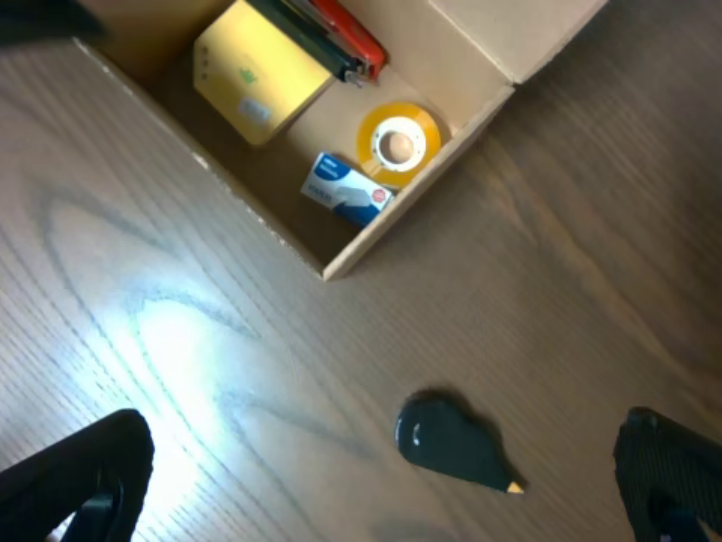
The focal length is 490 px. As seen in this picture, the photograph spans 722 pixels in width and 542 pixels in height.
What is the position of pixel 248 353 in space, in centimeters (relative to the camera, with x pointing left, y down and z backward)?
(7.6, 5.6, -33.7)

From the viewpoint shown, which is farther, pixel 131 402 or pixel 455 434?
pixel 131 402

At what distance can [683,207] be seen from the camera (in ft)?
1.080

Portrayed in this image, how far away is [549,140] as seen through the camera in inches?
13.08

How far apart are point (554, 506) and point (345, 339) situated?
184 mm

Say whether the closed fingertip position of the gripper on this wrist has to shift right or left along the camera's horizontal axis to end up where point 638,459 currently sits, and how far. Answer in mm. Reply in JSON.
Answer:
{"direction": "right", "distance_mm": 46}

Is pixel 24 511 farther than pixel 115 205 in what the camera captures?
No

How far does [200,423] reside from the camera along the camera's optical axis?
33.8cm

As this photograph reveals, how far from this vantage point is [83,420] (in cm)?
34.1

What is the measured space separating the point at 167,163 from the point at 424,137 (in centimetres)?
17.7

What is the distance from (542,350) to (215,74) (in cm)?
28.7

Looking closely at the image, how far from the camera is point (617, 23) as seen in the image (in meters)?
0.331

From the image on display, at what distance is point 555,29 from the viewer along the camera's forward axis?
228 millimetres

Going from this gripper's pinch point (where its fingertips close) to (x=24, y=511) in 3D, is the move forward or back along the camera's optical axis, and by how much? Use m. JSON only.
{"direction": "back", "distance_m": 0.026}

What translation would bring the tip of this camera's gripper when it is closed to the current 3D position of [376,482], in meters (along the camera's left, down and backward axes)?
(-0.008, 0.110, -0.239)

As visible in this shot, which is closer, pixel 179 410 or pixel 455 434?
pixel 455 434

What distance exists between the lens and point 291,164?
0.332 m

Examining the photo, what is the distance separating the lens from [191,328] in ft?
1.111

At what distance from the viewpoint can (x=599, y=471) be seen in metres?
0.330

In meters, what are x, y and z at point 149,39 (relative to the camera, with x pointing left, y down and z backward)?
(0.130, -0.143, -0.303)

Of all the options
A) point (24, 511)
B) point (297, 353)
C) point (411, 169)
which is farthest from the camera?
point (297, 353)

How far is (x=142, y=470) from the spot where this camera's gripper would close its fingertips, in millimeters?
46

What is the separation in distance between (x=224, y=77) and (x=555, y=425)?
0.323 metres

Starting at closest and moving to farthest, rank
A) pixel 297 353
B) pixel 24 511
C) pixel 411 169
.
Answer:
1. pixel 24 511
2. pixel 411 169
3. pixel 297 353

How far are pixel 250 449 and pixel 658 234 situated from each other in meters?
0.318

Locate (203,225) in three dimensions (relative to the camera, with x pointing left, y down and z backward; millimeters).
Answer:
(108, -32, -339)
